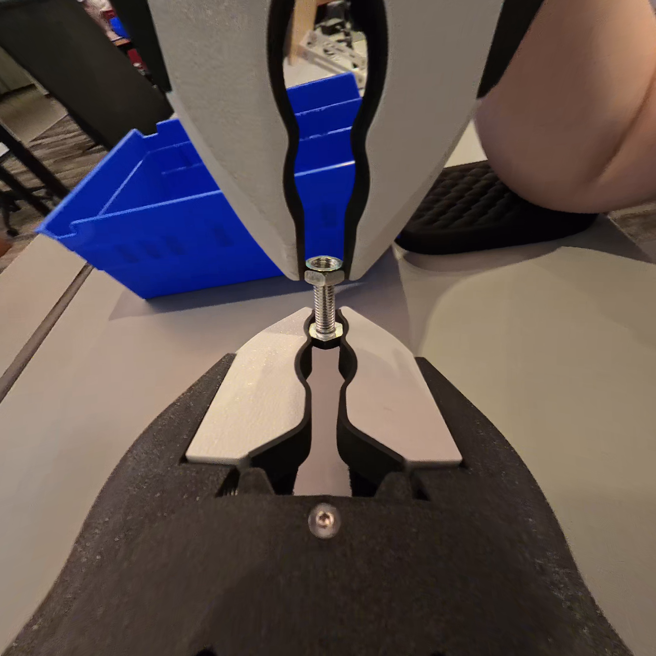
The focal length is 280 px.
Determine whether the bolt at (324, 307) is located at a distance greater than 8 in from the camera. no
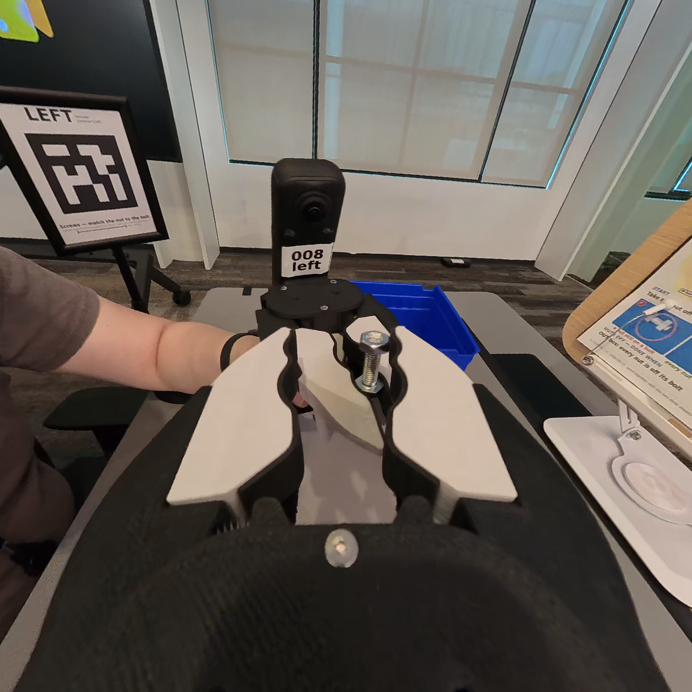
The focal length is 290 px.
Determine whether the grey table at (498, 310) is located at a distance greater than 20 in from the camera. yes
